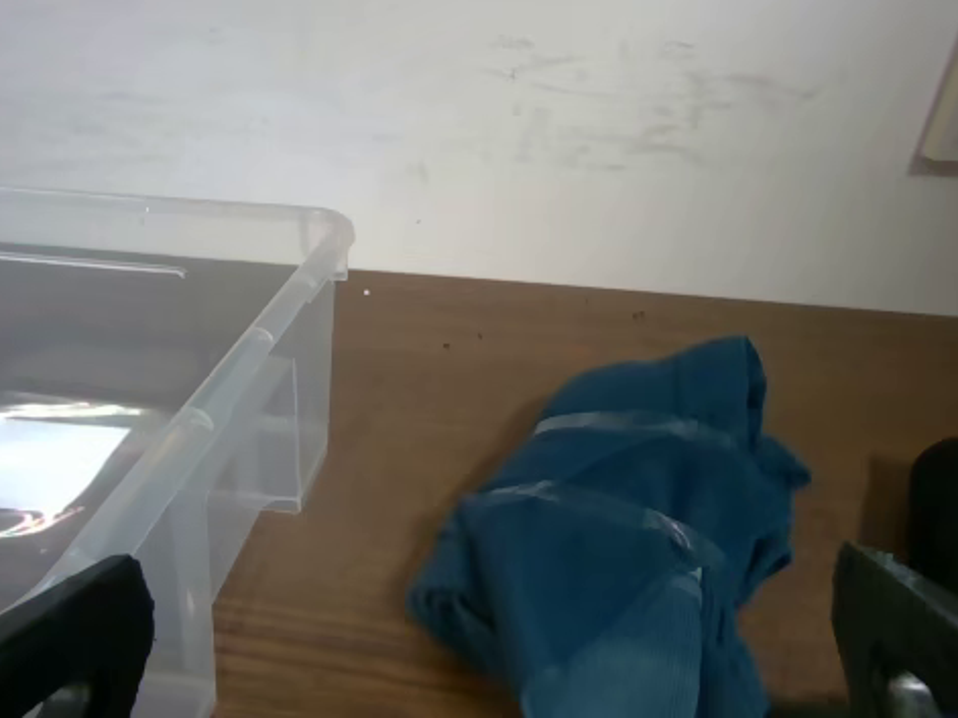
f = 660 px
Question: How far does the container @ 74,338 sit to either side of the jaws, in cm?
Answer: 23.7 cm left.

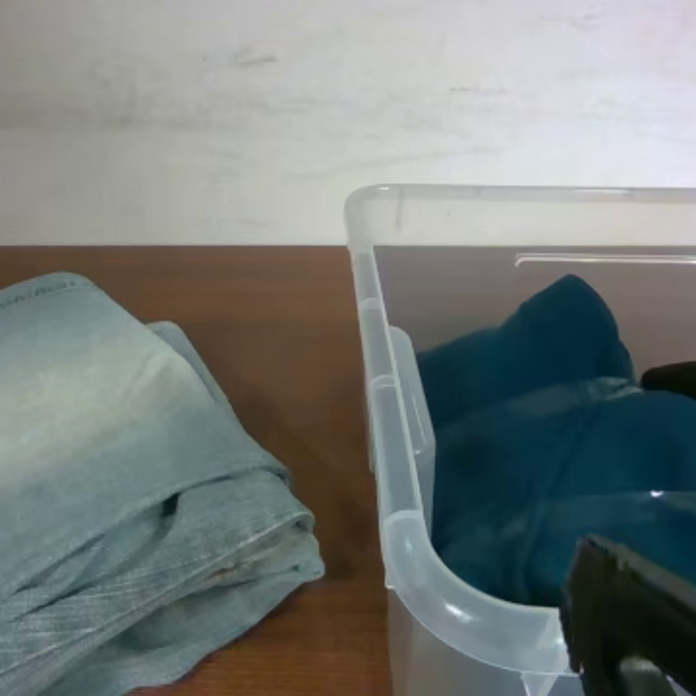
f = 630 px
Question: How far does the light jeans @ 130,522 sit to either side of the jaws, in cm?
Answer: 5.6 cm left.

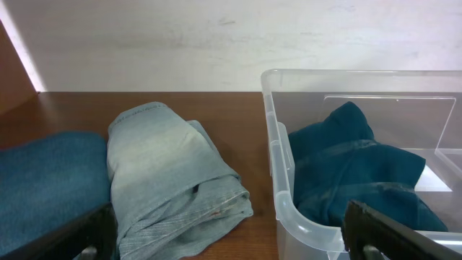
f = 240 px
Question: How far does the light jeans @ 182,202 sit to either side of the jaws, in cm?
Answer: 5.4 cm left.

